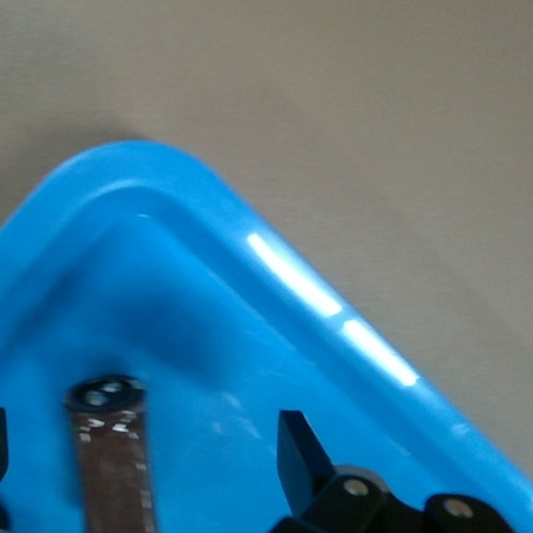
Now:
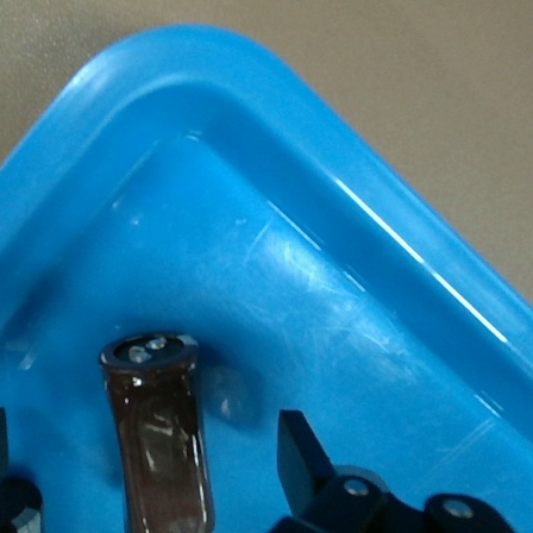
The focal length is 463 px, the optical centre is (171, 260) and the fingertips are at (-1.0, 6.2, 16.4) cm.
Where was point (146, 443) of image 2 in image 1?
[102, 473]
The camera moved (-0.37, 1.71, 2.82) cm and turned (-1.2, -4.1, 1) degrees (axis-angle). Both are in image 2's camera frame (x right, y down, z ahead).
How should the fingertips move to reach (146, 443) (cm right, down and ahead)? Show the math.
In image 1: (102, 473)
Lens distortion: small
Corrected for the turn = (102, 473) rotated by (1.2, 4.1, -1) degrees = (140, 461)
Parallax in y = 461 - 443 = 18 px
Pixels from centre = 461 - 260 = 201 px
Depth = (focal length · move down - pixels from centre · move ahead) / parallax = (463 · 1.71 - 201 · 2.82) / 18 = (791.73 - 566.82) / 18 = 224.91 / 18 = 12.5 cm
Right of the camera = (x - centre x) · depth / focal length = (146 - 171) · 12.5 / 463 = -0.7 cm
Down from the camera = (y - centre y) · depth / focal length = (443 - 260) · 12.5 / 463 = 4.9 cm
From the fingertips = (right, down, depth) - fingertips = (-0.7, 4.9, 12.5) - (-1.0, 6.2, 16.4) = (0.3, -1.3, -3.9) cm
Is that point where the fingertips would close? maybe
